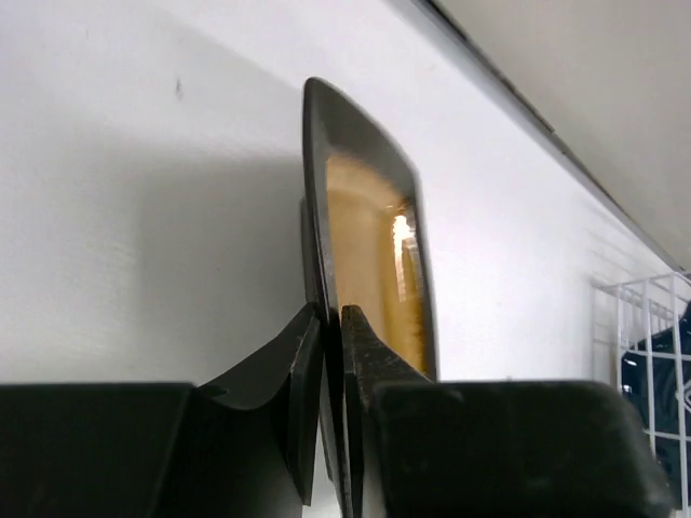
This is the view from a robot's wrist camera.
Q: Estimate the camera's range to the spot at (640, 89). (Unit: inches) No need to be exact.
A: 16 in
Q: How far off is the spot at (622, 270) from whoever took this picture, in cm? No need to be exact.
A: 54 cm
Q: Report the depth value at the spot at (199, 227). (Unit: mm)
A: 215 mm
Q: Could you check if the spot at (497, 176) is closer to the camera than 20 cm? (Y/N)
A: N
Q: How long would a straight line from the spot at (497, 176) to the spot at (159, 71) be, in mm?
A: 293 mm
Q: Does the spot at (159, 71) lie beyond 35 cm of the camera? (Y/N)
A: N
